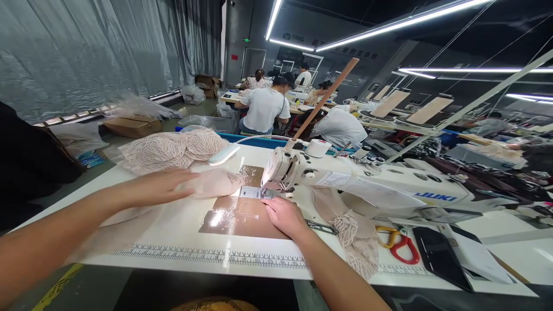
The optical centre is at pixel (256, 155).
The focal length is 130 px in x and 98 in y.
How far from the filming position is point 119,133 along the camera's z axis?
4.969 feet

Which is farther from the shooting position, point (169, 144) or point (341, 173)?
point (169, 144)

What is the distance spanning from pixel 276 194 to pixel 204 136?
1.138 ft

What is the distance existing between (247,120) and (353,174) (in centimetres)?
109.8

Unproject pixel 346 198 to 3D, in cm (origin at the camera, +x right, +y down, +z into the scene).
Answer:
(29.0, 18.2, 43.3)

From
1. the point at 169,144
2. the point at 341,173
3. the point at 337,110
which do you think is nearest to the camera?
the point at 341,173

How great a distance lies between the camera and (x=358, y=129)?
4.535 feet

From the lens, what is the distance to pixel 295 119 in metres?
1.790

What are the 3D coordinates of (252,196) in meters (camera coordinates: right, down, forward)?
(-0.011, 0.157, 0.397)

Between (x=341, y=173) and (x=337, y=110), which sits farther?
(x=337, y=110)

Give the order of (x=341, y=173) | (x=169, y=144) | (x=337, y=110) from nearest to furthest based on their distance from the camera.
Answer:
(x=341, y=173)
(x=169, y=144)
(x=337, y=110)

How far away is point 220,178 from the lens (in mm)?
428

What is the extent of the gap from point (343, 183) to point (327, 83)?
2261 mm

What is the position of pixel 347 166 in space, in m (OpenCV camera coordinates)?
(0.179, 0.029, 0.264)

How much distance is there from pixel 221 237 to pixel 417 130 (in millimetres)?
773

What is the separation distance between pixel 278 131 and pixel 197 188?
6.396 feet

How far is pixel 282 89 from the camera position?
1.112 meters

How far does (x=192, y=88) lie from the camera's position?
2.646 metres

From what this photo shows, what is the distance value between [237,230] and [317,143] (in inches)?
12.05

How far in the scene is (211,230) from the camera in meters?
0.297

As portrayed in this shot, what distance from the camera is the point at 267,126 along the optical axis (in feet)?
3.895

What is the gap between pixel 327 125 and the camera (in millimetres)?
1373
